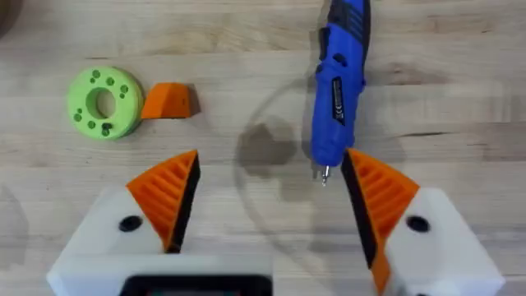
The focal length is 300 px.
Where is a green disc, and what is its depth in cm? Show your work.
Position in the image: (97, 79)
Edges: (106, 67), (106, 139)
Apparent size = 139 - 67 = 72 px
Real size ~ 8.6 cm
Distance from the camera = focal length * real size / apparent size = 300 * 8.6 / 72 = 35.8 cm
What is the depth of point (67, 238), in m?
0.402
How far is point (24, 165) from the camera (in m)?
0.396
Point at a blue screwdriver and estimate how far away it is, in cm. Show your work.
Position in the image: (346, 32)
Edges: (317, 90), (359, 93)
Apparent size = sqrt((359 - 317)**2 + (93 - 90)**2) = 42 px
Real size ~ 4.6 cm
Distance from the camera = focal length * real size / apparent size = 300 * 4.6 / 42 = 32.9 cm
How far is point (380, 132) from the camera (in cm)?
35.9
